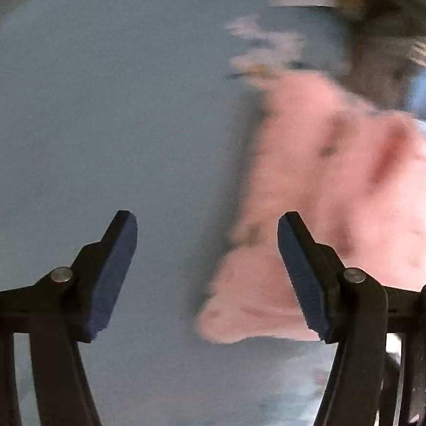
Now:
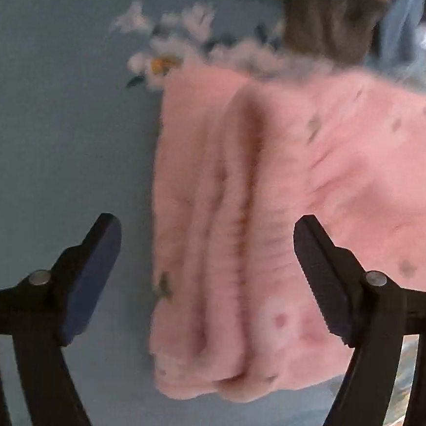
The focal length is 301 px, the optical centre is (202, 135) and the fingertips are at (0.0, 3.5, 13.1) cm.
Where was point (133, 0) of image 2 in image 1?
[243, 10]
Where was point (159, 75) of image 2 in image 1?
[258, 77]
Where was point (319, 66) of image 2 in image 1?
[362, 104]
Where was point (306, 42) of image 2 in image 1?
[357, 83]
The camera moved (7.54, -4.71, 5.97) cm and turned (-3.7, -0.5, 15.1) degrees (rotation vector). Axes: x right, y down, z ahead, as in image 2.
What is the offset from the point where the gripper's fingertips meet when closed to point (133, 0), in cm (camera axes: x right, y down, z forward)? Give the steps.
Same point in image 1: (243, 10)
Lens distortion: too large to triangulate
Depth ≈ 25.6 cm
Right of the camera ≈ -6.5 cm
Down from the camera ≈ -12.6 cm
From the fingertips = (right, down, depth) - fingertips = (-6.5, -12.6, 25.6) - (0.0, 3.5, 13.1) = (-6.5, -16.1, 12.5) cm
Between the fingers? no
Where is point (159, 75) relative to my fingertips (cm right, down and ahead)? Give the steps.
Same point in image 1: (258, 77)
Lens distortion: small
With the camera's turn undone = (258, 77) rotated by (3.7, 0.5, -15.1) degrees = (242, 43)
Shift in x = 242 - 159 = 83 px
Pixels from centre = 242 - 202 = 40 px
Depth = (focal length × move right - pixels from centre × move ahead) / shift = (301 × 7.54 - 40 × 5.97) / 83 = (2269.54 - 238.8) / 83 = 2030.74 / 83 = 24.5 cm
Right of the camera ≈ -3.6 cm
Down from the camera ≈ -5.0 cm
From the fingertips = (right, down, depth) - fingertips = (-3.6, -5.0, 24.5) - (0.0, 3.5, 13.1) = (-3.6, -8.5, 11.4) cm
Between the fingers? no
